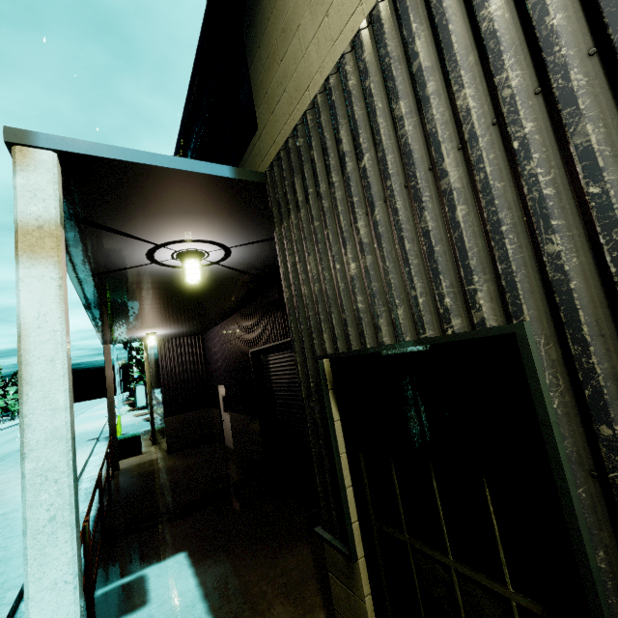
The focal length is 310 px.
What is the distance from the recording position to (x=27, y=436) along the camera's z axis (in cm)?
194

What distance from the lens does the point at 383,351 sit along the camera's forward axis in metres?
2.02

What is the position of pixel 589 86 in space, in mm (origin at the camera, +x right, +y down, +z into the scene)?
(949, -753, 1045)

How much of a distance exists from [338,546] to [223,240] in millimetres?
3808

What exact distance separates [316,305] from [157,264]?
11.4ft

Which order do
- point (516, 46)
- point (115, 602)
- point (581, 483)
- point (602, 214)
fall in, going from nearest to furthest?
point (602, 214) → point (581, 483) → point (516, 46) → point (115, 602)

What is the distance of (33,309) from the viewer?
2082mm

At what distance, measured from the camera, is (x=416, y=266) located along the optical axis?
1689 mm

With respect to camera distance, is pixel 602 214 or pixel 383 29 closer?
pixel 602 214

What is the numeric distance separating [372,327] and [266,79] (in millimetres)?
2750

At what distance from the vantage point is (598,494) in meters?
1.10

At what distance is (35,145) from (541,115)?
3.12 metres

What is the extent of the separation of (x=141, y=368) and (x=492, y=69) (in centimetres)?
5113

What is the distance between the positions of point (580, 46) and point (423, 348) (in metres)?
1.35

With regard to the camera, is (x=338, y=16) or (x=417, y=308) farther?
(x=338, y=16)

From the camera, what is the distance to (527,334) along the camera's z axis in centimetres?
121

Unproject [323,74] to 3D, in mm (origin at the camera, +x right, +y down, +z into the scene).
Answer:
(103, -1730, 2283)

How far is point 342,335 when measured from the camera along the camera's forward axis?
7.52 feet

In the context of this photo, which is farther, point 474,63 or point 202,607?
point 202,607

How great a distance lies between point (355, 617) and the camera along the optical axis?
238 cm

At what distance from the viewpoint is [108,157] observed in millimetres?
2502

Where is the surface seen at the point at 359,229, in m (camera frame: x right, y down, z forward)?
(0.34, -0.53, 2.06)

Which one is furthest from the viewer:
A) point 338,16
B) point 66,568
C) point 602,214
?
point 338,16
